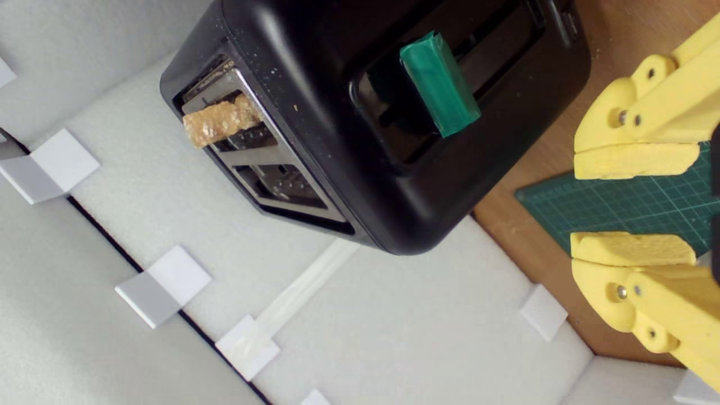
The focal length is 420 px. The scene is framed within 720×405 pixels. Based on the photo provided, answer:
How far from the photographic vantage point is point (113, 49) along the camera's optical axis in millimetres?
552

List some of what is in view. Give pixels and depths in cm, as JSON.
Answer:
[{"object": "toaster", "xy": [337, 140], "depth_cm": 27.0}]

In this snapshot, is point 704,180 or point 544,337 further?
point 544,337

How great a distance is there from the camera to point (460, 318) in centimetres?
69.8

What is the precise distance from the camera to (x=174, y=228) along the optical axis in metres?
0.606

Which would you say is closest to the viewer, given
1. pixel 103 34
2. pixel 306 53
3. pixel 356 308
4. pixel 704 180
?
pixel 306 53

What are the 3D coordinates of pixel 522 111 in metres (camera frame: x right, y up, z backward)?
(0.139, 0.080, -0.333)

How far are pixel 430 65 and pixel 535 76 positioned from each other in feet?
0.420

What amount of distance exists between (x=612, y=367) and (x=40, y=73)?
93.6 cm

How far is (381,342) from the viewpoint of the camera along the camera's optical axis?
2.147ft

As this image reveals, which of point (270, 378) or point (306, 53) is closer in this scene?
point (306, 53)

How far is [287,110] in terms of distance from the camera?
0.281 m

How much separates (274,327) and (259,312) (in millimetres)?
32

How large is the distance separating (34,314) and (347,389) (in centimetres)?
41.2

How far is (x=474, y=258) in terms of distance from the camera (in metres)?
0.731

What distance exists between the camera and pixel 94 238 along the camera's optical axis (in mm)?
568

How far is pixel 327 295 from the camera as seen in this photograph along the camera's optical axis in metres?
0.645

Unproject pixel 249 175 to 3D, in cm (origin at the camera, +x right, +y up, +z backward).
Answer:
(-12.5, 4.7, -52.7)
